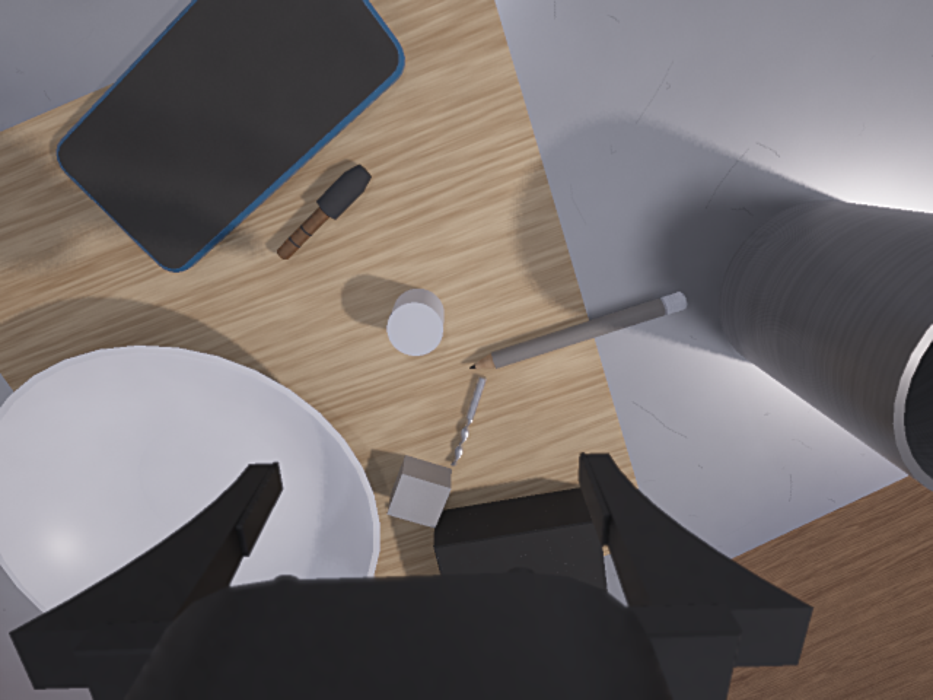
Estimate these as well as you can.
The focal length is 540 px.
[INFO] the drill bit approach depth from fingertips: 12.5 cm.
[INFO] the phone vert. offset from the tool axis, wrist cam: 8.9 cm up.
[INFO] the block at [420, 492] depth along approach from fingertips: 11.1 cm.
[INFO] the plug vertical alignment error from the gripper's centerline, hand camera: 5.3 cm up.
[INFO] tool-frame move to the box at [522, 537]: 3.9 cm right, 10.6 cm down and 9.9 cm forward.
[INFO] the bowl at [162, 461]/the cap closer to jaws: The cap.
[INFO] the spot at [147, 72] lateral side relative to the gripper: Left.
